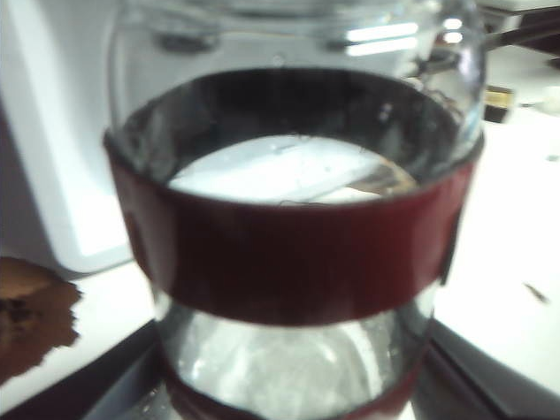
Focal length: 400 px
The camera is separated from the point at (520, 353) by 8.5 in.
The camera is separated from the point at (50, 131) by 7.8 in.
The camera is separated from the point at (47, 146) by 7.9 in.
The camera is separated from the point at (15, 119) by 6.9 in.
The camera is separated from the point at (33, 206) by 8.1 in.
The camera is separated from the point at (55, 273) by 9.5 in.
